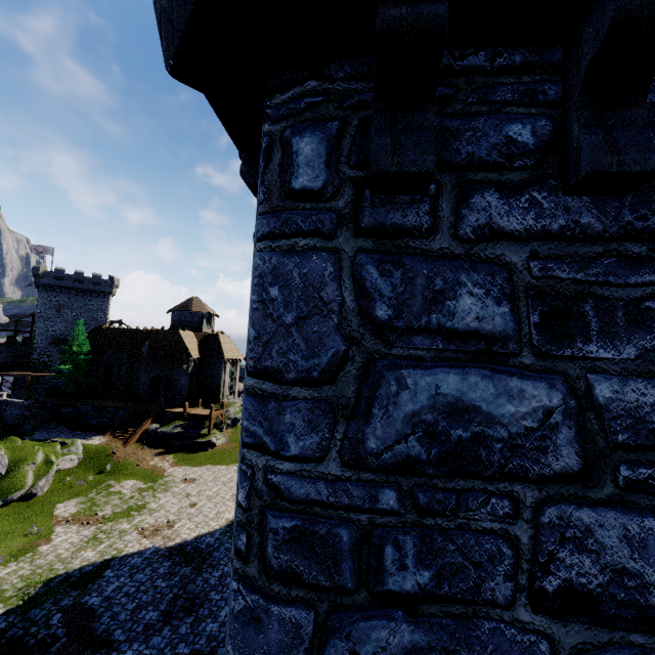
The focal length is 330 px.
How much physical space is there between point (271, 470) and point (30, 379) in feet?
225

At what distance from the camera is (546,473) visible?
5.33 ft

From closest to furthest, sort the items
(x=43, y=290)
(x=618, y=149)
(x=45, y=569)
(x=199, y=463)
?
1. (x=618, y=149)
2. (x=45, y=569)
3. (x=199, y=463)
4. (x=43, y=290)

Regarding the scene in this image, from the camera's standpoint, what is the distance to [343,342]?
5.82ft

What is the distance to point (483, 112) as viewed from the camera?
179 cm

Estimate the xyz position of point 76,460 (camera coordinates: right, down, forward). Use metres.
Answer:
(-21.30, 11.24, 27.77)

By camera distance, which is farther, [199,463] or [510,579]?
[199,463]

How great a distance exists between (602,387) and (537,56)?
1788 millimetres

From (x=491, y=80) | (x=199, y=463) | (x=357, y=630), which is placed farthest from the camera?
(x=199, y=463)

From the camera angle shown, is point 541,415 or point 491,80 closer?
point 541,415

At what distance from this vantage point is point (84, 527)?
66.3 ft

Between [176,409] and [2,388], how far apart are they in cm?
3309

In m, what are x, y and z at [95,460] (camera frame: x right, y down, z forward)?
(-20.34, 11.63, 28.73)

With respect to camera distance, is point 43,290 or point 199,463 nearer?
point 199,463

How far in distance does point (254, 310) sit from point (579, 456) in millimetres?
1866

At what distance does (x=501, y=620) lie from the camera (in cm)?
160

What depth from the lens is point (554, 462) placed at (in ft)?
5.33

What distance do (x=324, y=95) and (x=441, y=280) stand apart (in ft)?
4.14

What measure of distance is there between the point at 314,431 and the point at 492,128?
190 cm

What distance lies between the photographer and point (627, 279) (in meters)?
1.65

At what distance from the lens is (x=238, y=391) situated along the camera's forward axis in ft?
156

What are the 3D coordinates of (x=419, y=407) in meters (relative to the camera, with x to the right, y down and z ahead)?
(0.48, 0.42, 1.71)

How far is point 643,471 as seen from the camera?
158 cm
